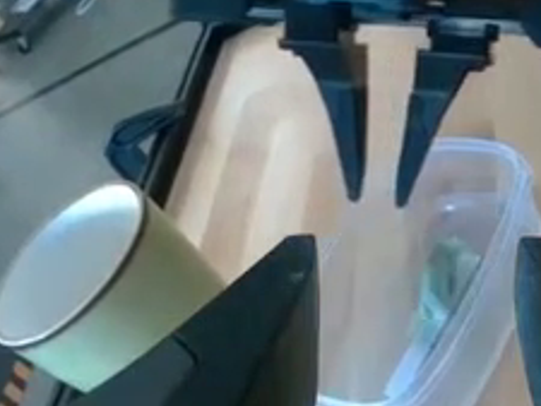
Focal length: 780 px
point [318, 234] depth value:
47.7 centimetres
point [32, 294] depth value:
38.3 centimetres
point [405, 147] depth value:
33.0 centimetres
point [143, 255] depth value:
36.1 centimetres
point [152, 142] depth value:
66.0 centimetres
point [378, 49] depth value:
57.2 centimetres
